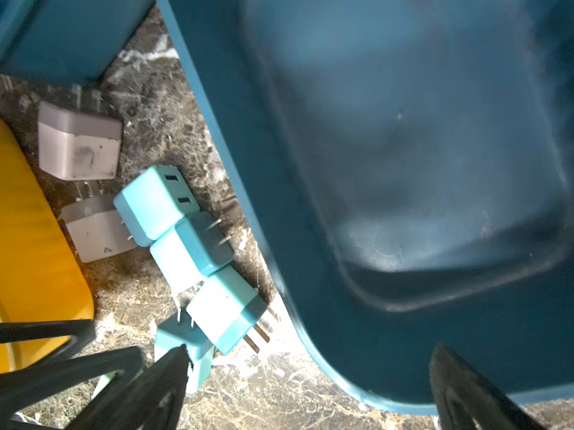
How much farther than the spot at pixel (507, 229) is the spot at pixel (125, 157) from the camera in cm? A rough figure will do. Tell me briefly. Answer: by 8 centimeters
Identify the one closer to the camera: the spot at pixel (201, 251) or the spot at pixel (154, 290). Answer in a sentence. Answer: It's the spot at pixel (201, 251).
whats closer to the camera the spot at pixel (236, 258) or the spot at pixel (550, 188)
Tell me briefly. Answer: The spot at pixel (550, 188), I think.
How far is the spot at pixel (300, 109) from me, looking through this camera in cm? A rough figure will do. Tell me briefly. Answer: 16 centimeters or so.
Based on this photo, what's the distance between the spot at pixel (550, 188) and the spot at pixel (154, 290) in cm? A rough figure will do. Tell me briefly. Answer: Around 29 centimeters, point to point.
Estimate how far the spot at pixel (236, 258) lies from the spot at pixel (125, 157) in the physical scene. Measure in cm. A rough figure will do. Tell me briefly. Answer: Estimated: 12 centimeters.
